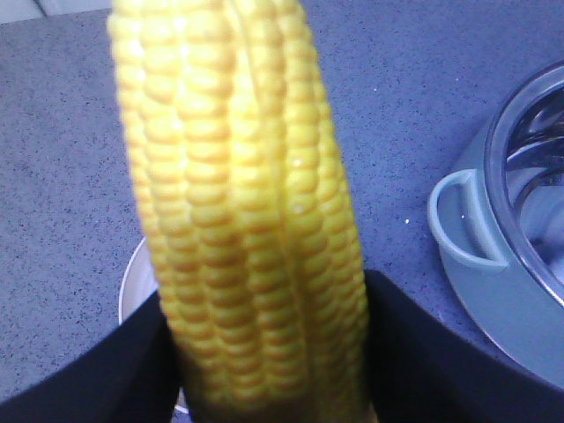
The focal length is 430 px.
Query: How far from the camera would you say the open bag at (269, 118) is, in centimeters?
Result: not in the image
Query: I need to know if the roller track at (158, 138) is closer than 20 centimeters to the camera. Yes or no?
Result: not in frame
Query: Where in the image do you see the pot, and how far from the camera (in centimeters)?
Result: (515, 274), 28.5 centimeters
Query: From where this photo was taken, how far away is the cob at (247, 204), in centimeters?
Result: approximately 7.9 centimeters
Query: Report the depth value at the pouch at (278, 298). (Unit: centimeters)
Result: pouch not visible
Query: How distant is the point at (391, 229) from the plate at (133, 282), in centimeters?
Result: approximately 24.5 centimeters
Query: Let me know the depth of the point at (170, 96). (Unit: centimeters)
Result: approximately 7.4 centimeters
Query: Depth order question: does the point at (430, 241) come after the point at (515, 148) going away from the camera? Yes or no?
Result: yes
